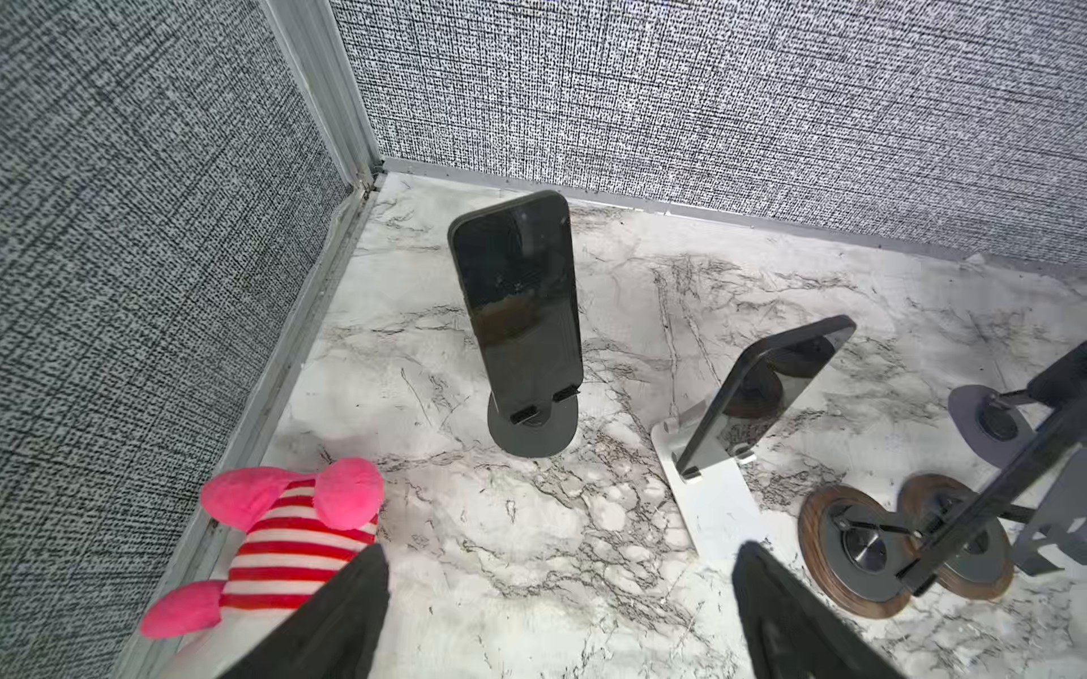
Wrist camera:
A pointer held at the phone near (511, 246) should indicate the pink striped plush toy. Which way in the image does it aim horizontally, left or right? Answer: left
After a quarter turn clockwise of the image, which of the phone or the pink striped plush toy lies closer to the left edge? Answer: the pink striped plush toy
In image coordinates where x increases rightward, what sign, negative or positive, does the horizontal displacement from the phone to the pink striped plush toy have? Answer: negative
